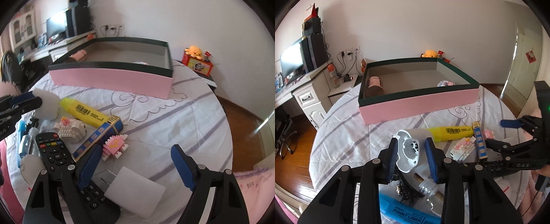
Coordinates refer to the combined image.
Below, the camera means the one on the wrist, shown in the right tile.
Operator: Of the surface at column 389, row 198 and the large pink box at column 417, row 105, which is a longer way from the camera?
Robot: the large pink box at column 417, row 105
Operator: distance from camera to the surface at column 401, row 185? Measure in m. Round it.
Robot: 0.11 metres
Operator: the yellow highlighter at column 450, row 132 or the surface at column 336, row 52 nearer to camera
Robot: the yellow highlighter at column 450, row 132
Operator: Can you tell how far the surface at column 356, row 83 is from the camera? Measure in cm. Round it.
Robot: 101 centimetres
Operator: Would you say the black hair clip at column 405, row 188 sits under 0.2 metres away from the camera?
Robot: yes
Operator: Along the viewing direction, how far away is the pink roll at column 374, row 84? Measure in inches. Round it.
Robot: 9 inches
